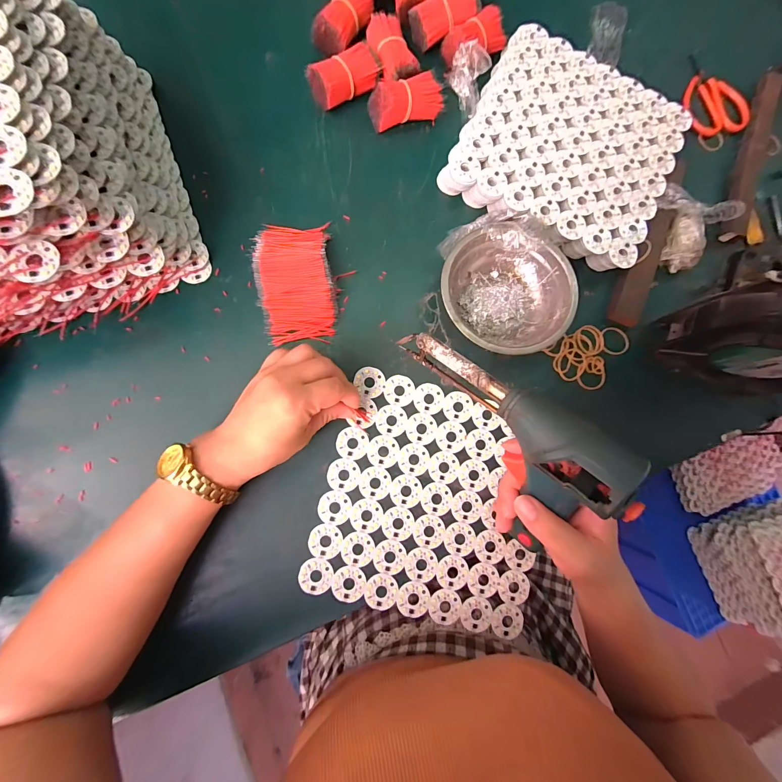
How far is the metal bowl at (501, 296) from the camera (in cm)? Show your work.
Edge pixels: (440, 288), (578, 288)
Physical span: about 13.8 cm
Span in the image = 578 - 440 = 138 px
Focal length: about 340 px
Depth = focal length * physical span / span in the image = 340 * 13.8 / 138 = 34.0 cm
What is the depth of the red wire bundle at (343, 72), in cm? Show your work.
Edge pixels: (311, 91), (378, 61)
Physical span: about 7.6 cm
Span in the image = sqrt((378 - 311)^2 + (91 - 61)^2) = 73 px
Depth = focal length * physical span / span in the image = 340 * 7.6 / 73 = 35.4 cm
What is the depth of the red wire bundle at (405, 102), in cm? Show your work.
Edge pixels: (367, 110), (442, 93)
Physical span: about 8.1 cm
Span in the image = sqrt((442 - 367)^2 + (110 - 93)^2) = 77 px
Depth = focal length * physical span / span in the image = 340 * 8.1 / 77 = 35.8 cm
